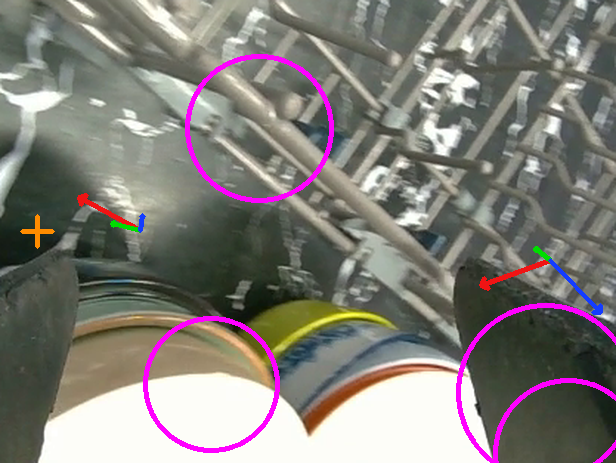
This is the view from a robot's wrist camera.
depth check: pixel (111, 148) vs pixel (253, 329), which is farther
pixel (253, 329)
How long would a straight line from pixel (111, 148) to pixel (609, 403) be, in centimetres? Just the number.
22.4
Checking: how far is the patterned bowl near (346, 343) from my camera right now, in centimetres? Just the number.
28.1
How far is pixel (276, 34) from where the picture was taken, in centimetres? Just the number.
29.0
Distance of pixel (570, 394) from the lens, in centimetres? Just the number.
9.6
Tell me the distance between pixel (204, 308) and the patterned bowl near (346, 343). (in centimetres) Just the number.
7.1
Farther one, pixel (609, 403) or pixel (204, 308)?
pixel (204, 308)
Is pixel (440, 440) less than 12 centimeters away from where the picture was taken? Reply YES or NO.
NO.
